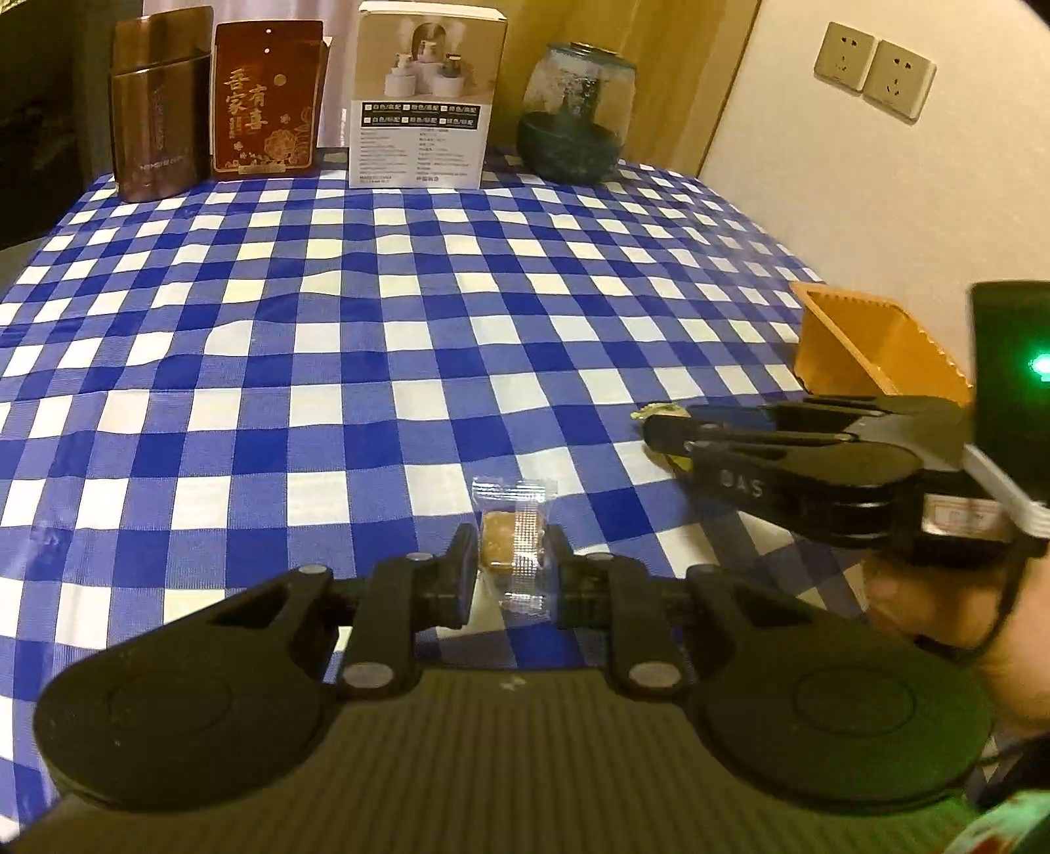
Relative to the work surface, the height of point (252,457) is 0 inches.
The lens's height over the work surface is 7 inches.
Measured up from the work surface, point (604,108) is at 4 inches.
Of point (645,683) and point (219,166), point (219,166) is lower.
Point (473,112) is 3 inches above the work surface.
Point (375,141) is 2 inches above the work surface.
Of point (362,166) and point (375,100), point (362,166) is lower.
